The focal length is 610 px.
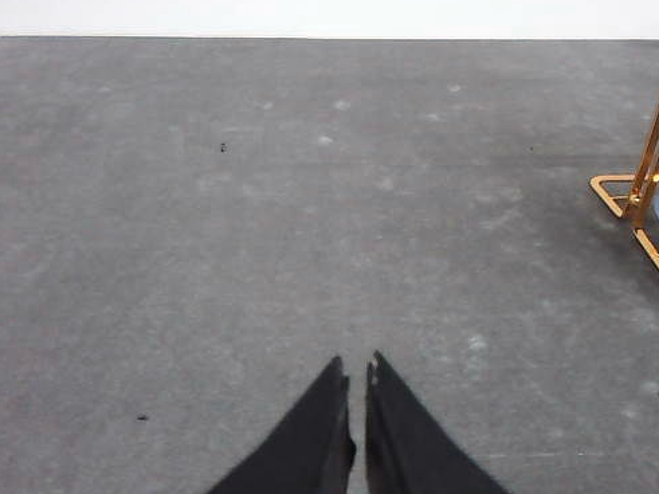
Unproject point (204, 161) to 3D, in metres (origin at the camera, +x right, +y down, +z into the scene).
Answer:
(-0.090, -0.062, 0.444)

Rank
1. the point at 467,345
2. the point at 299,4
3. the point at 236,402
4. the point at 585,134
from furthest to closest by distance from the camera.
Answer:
1. the point at 299,4
2. the point at 585,134
3. the point at 467,345
4. the point at 236,402

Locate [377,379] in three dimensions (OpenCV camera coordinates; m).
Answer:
(0.009, 0.025, 0.116)

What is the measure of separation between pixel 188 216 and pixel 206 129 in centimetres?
13.1

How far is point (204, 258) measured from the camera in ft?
1.14

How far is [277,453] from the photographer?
0.291ft

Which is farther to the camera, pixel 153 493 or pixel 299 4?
pixel 299 4

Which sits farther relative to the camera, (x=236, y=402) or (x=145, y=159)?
(x=145, y=159)

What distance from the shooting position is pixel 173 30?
68.9 centimetres

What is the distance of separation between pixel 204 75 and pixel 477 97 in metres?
0.26

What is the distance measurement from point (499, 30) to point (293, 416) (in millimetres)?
688

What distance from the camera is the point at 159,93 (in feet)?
1.81

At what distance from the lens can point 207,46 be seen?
2.185ft

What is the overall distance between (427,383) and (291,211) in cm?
15.9

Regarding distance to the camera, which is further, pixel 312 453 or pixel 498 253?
pixel 498 253

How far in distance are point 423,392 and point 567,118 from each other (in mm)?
340

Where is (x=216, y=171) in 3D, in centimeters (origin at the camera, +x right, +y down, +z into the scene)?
(-7.9, -5.4, 43.2)

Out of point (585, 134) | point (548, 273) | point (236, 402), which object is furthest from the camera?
point (585, 134)

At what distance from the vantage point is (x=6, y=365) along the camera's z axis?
281 mm

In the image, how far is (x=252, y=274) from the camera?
1.100ft

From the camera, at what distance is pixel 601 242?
0.36m

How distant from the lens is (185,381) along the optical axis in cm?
27.2

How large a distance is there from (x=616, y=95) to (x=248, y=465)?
573mm
